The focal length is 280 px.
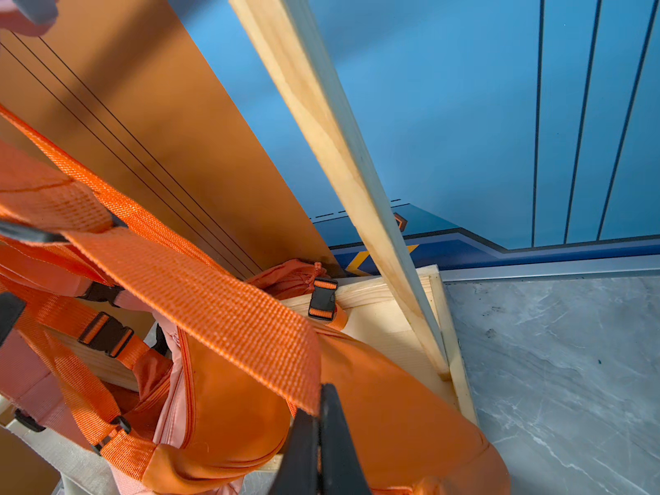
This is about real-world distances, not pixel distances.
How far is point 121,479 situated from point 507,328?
47.8 centimetres

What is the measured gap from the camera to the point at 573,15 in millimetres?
237

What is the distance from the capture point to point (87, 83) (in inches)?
14.67

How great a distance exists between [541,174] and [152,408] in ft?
2.028

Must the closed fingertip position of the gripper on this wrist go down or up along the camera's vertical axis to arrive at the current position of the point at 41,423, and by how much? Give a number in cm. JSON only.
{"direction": "down", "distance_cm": 9.4}

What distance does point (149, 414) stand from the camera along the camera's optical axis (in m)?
0.410

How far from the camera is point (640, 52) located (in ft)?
0.809

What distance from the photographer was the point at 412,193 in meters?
0.405

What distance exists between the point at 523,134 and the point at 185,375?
0.517 m

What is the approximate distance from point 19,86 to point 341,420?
63.8 cm

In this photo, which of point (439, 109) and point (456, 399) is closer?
point (439, 109)

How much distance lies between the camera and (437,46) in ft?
0.885

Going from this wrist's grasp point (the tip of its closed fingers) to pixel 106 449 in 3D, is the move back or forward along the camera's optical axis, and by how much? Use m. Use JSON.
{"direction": "forward", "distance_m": 0.137}

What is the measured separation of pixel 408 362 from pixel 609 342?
0.232 m

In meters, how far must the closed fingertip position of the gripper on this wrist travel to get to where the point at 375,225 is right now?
0.093

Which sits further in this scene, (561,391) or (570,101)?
(561,391)

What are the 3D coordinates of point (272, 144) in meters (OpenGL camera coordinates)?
(-0.082, 0.137, -0.389)

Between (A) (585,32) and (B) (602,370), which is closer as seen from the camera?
(A) (585,32)

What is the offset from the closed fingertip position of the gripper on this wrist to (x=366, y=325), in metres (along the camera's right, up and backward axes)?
(0.063, -0.073, -0.375)

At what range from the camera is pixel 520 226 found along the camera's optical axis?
409 millimetres

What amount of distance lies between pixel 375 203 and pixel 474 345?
339 millimetres

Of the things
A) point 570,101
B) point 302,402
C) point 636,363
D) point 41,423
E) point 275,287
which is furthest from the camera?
point 275,287

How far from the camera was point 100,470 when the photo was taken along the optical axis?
326 millimetres

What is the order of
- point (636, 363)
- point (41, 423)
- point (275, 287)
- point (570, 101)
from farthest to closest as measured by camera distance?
point (275, 287) → point (636, 363) → point (570, 101) → point (41, 423)

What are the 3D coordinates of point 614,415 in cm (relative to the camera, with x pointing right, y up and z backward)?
(29.6, -16.3, -30.4)

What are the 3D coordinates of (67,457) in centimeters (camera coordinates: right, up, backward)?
(-30.8, -22.9, -31.8)

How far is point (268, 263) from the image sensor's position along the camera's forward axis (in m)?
0.628
